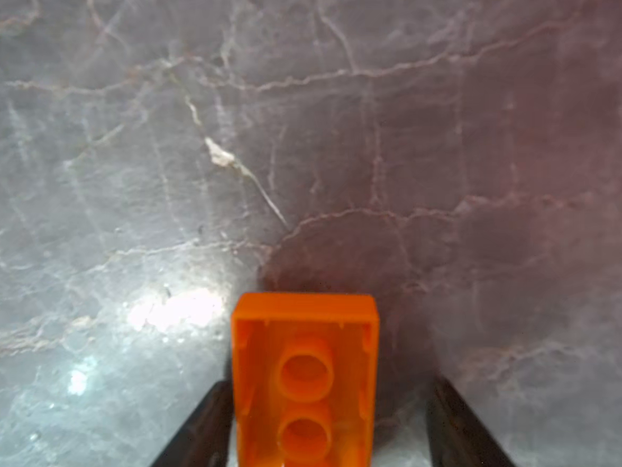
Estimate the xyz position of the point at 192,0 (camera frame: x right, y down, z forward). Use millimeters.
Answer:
(-25, -46, 73)

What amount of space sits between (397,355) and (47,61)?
0.106m

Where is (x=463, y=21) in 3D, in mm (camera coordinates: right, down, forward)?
(32, -42, 71)

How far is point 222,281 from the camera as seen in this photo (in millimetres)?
92

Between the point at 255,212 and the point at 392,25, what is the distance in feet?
0.163

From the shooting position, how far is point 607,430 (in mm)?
100

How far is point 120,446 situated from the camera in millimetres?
110

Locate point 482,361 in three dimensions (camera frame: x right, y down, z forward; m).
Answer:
(0.045, 0.031, 0.095)

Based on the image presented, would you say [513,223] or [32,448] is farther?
[32,448]

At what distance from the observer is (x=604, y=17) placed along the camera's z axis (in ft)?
0.225

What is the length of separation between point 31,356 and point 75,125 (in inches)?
2.40

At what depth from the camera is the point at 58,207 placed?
8.9cm

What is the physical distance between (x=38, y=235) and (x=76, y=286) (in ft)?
0.048

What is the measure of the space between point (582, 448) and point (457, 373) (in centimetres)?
4.3

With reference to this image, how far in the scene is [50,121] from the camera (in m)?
0.082

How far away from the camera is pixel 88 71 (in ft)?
0.257

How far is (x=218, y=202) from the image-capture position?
0.086 m

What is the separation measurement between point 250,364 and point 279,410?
1.4cm

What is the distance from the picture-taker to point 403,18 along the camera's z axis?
71 mm

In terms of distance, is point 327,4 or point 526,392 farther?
point 526,392

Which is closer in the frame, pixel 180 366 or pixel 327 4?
pixel 327 4
